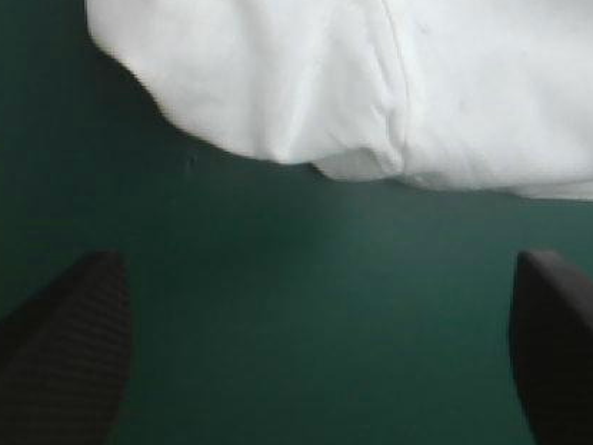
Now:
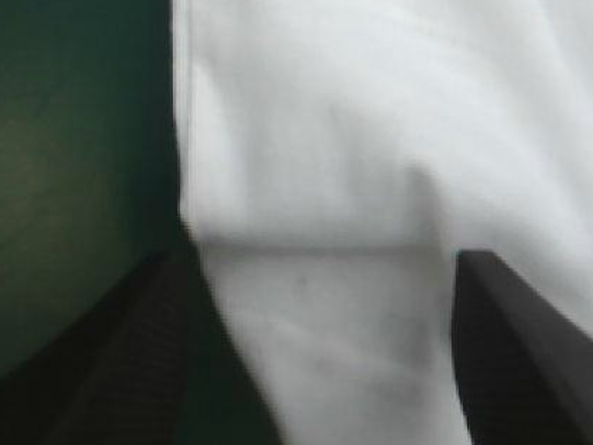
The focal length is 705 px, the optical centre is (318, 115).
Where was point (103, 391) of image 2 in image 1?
on the gripper
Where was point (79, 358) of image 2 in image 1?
on the gripper
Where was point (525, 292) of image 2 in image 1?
on the gripper
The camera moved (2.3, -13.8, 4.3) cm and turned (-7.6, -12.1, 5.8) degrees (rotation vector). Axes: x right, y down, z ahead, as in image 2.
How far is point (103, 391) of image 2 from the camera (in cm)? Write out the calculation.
Same point in image 1: it moves with the camera, so can't triangulate
Estimated depth ≈ 7.9 cm
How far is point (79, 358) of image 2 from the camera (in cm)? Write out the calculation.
Same point in image 1: it moves with the camera, so can't triangulate
Estimated depth ≈ 8.3 cm
